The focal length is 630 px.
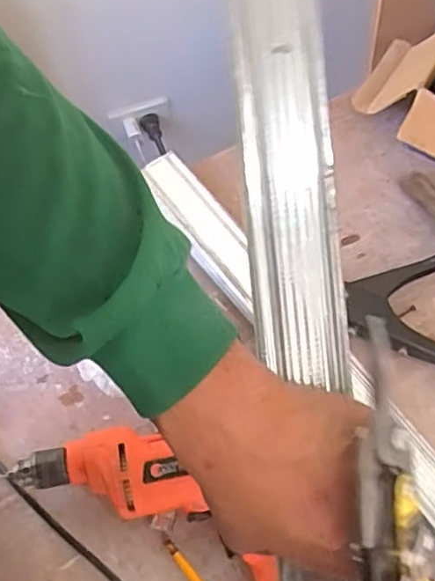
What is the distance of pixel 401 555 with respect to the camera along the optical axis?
0.276m

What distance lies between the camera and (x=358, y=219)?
67.2 cm

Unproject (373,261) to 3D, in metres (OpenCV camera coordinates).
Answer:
(0.160, -0.028, 0.654)

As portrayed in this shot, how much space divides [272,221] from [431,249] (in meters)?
0.366

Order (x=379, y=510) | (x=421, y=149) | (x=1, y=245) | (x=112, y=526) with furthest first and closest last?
(x=421, y=149) > (x=112, y=526) > (x=379, y=510) > (x=1, y=245)

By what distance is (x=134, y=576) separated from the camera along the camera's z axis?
1.743 ft

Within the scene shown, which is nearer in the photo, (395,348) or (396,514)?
(396,514)

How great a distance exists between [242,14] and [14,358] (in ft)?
1.338

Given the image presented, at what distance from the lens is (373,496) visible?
286 millimetres

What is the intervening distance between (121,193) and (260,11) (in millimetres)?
140

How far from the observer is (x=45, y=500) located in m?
0.577

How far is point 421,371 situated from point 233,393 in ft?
1.221

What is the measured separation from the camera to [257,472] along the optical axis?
0.287m

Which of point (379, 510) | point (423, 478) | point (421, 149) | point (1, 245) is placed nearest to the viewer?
point (1, 245)

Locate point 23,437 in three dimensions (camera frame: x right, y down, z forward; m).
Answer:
(-0.184, 0.139, 0.585)

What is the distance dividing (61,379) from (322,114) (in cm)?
37.9

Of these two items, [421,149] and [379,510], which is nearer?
[379,510]

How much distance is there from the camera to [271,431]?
287 millimetres

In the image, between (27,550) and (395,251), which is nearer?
(27,550)

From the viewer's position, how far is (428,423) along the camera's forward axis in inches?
22.70

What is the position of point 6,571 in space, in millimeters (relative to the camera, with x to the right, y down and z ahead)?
(-188, 250, 540)

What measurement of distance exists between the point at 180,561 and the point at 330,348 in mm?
289

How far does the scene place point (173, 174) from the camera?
689mm
